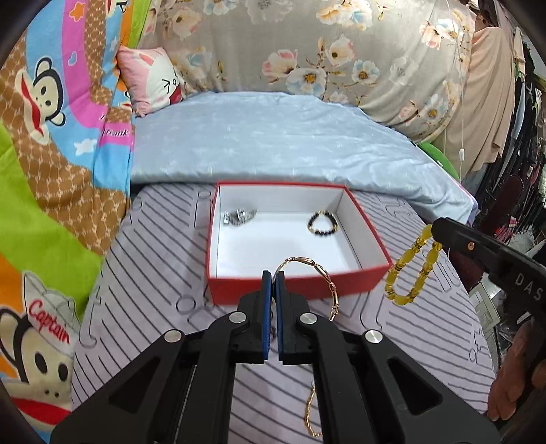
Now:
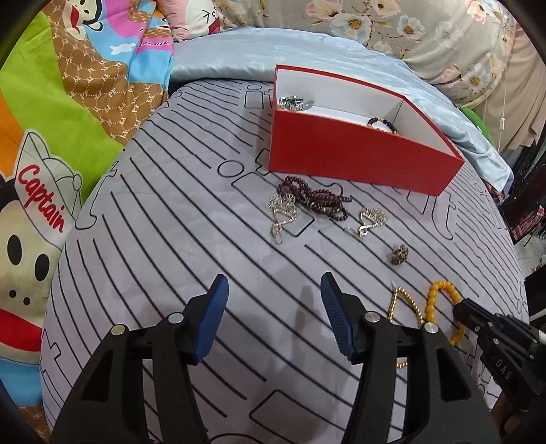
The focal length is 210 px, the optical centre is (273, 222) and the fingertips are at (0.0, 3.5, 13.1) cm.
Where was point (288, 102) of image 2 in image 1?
[231, 217]
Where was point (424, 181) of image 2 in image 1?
[354, 286]
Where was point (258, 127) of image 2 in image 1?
[205, 254]
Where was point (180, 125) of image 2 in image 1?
[142, 253]
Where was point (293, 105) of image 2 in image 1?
[236, 219]
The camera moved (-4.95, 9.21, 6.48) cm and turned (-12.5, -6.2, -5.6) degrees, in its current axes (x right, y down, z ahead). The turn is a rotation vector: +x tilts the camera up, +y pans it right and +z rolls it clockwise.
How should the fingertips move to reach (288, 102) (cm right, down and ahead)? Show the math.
In image 1: (231, 217)
Lens distortion: too large to triangulate
Depth by eye ≈ 27.7 cm
Right of the camera ≈ 2.4 cm
Down from the camera ≈ -17.7 cm
From the fingertips = (right, down, depth) - fingertips = (2.4, -17.7, 27.7) - (0.0, 3.5, 13.1) = (2.4, -21.2, 14.6) cm
Would the fingertips close on that exact spot? no
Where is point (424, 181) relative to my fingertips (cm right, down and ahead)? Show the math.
In image 1: (354, 286)
Lens distortion: too large to triangulate
Depth by eye ≈ 19.5 cm
Right of the camera ≈ 17.6 cm
Down from the camera ≈ -4.8 cm
From the fingertips = (right, down, depth) - fingertips = (17.6, -4.8, 19.5) - (0.0, 3.5, 13.1) = (17.6, -8.3, 6.4) cm
Would the fingertips close on that exact spot? no
